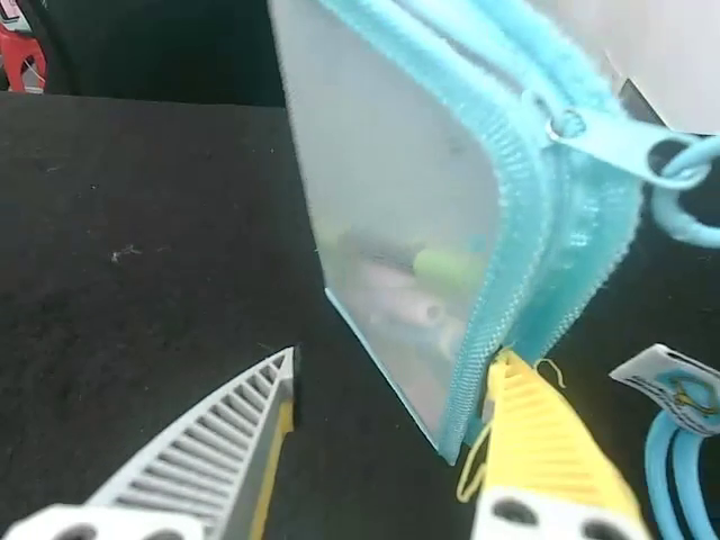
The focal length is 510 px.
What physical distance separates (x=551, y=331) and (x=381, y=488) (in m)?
0.159

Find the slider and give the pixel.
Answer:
[563, 122]

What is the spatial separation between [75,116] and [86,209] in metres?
0.139

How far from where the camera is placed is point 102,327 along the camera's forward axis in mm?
315

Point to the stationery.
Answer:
[422,293]

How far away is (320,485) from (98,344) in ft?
0.518

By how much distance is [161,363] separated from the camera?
298 mm

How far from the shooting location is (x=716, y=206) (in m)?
0.417

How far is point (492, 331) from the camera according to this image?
121 millimetres

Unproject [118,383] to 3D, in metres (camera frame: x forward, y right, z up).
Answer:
(0.289, -0.129, -0.067)

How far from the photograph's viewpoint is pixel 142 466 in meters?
0.088

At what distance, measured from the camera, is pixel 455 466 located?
0.259 meters

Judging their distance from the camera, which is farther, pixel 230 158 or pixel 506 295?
pixel 230 158

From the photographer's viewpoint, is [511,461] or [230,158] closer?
[511,461]

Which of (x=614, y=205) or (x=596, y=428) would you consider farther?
(x=596, y=428)

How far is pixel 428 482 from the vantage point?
253 millimetres

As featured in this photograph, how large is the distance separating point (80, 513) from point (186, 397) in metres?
0.215

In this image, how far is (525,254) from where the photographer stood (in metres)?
0.103

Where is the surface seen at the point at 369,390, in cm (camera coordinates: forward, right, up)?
(28.7, 1.2, -7.1)
